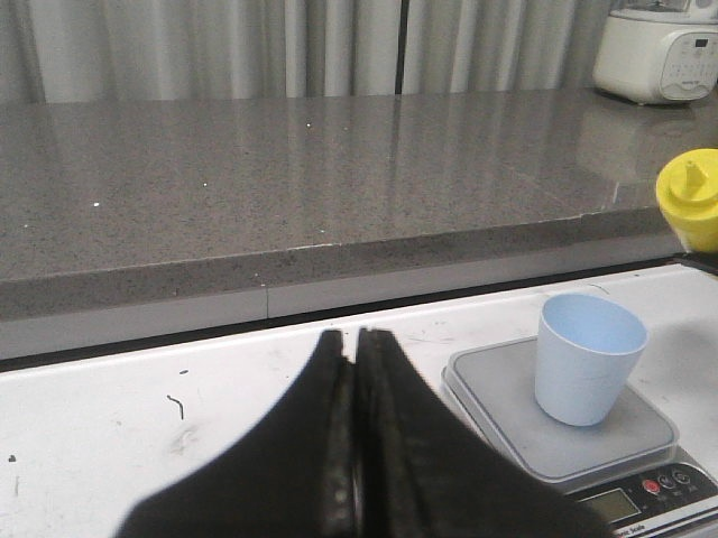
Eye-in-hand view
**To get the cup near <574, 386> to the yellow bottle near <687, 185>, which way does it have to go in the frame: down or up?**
up

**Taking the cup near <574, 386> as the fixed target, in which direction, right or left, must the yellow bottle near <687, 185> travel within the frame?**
left

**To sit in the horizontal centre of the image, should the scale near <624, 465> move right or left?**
left

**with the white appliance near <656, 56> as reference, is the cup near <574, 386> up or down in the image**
down

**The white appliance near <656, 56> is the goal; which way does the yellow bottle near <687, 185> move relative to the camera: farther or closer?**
farther

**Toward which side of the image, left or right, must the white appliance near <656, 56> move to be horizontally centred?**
left

